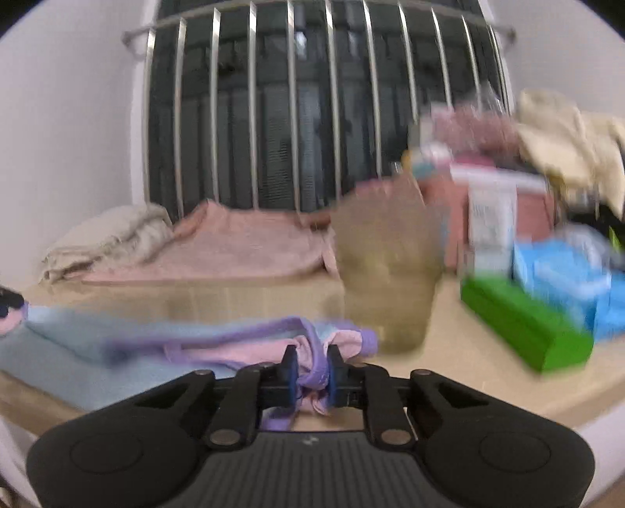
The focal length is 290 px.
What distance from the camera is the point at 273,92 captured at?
2.763 feet

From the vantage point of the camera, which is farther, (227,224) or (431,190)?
(227,224)

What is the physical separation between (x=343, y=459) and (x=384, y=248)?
15.1 cm

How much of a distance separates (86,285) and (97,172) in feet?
1.822

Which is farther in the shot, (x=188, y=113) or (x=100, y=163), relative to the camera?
(x=188, y=113)

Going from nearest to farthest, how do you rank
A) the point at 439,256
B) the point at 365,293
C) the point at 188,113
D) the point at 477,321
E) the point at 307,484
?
the point at 307,484 → the point at 439,256 → the point at 365,293 → the point at 477,321 → the point at 188,113

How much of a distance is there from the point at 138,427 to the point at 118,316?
0.309m

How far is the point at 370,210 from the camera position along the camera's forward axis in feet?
0.594

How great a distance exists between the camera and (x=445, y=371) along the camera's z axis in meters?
0.180

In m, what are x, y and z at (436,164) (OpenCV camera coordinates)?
(0.228, -0.214, 0.459)

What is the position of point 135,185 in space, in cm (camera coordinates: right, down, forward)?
(-68.4, -38.4, 95.3)

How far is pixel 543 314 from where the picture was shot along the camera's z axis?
168 millimetres

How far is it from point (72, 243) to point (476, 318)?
75.4 centimetres

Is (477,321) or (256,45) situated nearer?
(477,321)

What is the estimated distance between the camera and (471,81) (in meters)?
0.759

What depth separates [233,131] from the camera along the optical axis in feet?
2.885

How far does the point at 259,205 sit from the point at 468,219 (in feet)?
2.298

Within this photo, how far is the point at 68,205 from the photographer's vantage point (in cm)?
61.1

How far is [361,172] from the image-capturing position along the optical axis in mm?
891

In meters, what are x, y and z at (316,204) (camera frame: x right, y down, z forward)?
(0.023, -0.273, 0.980)

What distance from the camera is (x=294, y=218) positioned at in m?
0.882

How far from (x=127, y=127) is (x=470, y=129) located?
3.793ft

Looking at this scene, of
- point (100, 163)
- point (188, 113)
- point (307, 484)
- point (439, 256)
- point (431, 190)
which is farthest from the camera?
point (188, 113)
